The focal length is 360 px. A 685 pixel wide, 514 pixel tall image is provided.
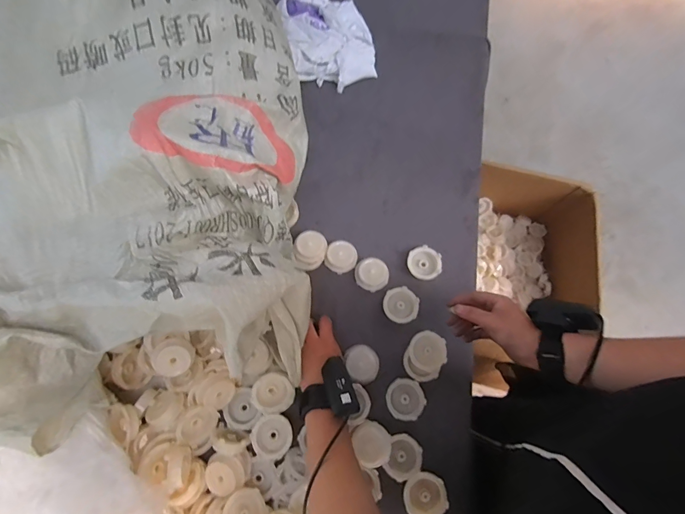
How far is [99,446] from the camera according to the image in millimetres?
413

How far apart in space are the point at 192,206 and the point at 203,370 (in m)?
0.234

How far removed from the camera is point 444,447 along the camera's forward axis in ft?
1.705

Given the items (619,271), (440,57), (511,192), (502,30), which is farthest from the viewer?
(502,30)

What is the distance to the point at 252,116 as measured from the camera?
1.554 ft

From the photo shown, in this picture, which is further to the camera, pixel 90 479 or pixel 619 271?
pixel 619 271

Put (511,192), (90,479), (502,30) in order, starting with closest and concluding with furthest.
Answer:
(90,479)
(511,192)
(502,30)

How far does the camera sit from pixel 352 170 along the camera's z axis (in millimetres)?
656

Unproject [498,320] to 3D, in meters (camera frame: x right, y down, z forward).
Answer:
(0.191, 0.078, 0.442)

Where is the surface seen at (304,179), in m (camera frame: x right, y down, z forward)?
(-0.066, -0.136, 0.633)

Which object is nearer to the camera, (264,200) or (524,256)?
(264,200)

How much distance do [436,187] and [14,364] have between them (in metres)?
0.634

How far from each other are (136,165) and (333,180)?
313 millimetres

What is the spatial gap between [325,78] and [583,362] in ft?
2.128

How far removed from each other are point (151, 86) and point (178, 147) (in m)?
0.160

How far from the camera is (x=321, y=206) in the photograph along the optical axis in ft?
2.047

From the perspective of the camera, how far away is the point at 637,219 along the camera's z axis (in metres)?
1.399

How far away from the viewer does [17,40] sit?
477 mm

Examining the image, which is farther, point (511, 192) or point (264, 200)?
point (511, 192)

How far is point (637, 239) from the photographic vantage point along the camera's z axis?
1.357 m

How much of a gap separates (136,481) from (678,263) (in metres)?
1.728

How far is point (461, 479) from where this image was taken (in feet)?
1.649

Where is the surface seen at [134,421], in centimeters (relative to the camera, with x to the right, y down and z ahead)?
(-26.6, 21.0, 46.1)
